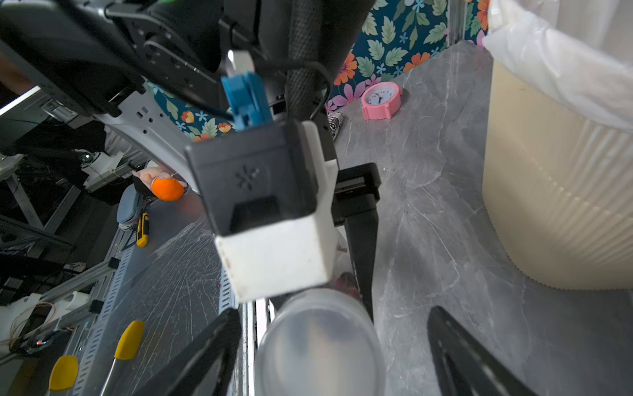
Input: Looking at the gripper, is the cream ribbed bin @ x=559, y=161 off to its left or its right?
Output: Easy: right.
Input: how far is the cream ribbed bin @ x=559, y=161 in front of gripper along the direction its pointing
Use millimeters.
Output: I'd say 105 millimetres.
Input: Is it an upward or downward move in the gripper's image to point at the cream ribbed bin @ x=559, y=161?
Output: Move the hand up.
